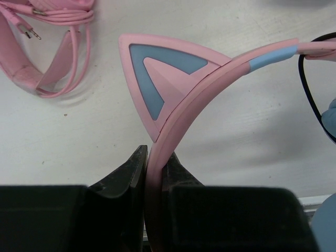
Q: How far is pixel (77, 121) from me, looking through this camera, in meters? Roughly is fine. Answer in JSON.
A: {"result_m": 0.36}
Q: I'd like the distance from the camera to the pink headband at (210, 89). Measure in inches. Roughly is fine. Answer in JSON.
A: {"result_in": 4}
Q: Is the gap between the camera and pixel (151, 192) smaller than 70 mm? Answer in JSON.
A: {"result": false}
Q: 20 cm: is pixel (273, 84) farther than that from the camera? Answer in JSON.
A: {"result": true}
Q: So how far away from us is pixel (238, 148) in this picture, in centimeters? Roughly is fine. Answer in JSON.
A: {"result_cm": 29}
